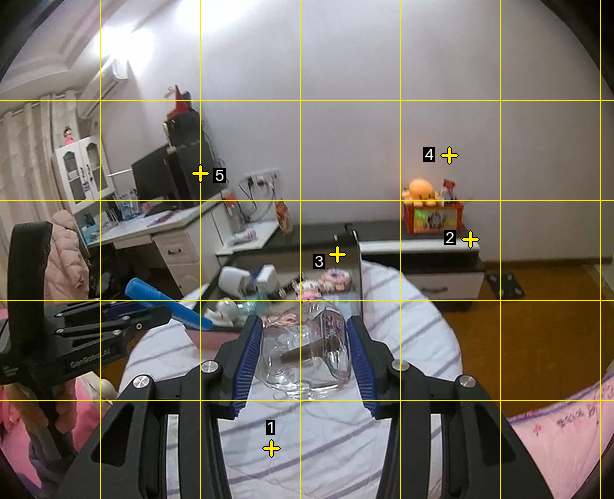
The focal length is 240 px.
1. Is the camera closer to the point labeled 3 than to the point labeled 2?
yes
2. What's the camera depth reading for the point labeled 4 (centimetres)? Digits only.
106.6
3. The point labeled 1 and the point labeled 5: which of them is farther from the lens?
point labeled 5
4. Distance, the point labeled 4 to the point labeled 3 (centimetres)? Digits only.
114.8
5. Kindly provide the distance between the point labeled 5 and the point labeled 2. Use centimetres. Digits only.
157.5
